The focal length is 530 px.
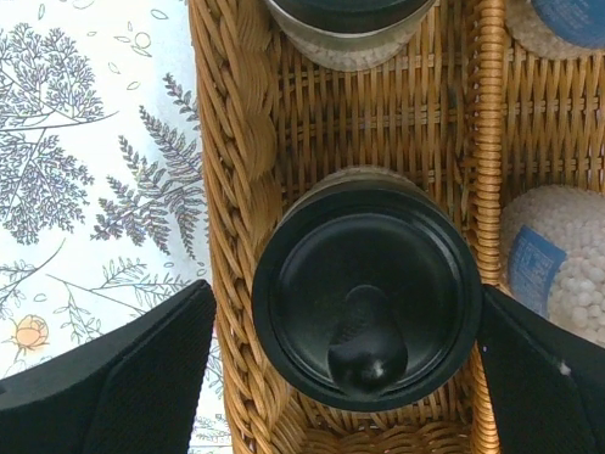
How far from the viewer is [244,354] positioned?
0.207 m

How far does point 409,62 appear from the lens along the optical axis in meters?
0.228

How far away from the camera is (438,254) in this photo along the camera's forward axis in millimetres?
121

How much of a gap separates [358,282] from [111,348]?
0.180ft

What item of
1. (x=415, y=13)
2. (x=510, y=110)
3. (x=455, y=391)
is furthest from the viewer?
(x=455, y=391)

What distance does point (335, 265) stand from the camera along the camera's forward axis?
0.123m

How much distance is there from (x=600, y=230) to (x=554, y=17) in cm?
7.9

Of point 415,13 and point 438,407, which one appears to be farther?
point 438,407

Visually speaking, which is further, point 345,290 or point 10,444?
point 345,290

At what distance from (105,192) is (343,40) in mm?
161

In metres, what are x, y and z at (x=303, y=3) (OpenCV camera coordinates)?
(0.001, -0.055, 0.128)

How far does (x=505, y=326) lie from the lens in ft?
0.385

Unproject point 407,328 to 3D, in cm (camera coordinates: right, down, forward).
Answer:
(2.6, 2.5, 12.5)

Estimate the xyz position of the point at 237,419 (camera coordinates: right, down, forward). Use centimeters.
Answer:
(-2.5, 7.5, 20.8)

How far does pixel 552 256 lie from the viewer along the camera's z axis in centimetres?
15.1

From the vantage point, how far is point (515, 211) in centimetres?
21.5

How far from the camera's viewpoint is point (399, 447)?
238mm

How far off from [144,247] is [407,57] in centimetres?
15.7

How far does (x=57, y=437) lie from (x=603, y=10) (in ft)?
0.543

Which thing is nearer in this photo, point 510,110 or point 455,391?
point 510,110

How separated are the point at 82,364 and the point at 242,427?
13.1 centimetres

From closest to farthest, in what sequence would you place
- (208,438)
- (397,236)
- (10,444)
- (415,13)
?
(10,444), (397,236), (415,13), (208,438)

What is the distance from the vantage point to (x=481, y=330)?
0.136 metres
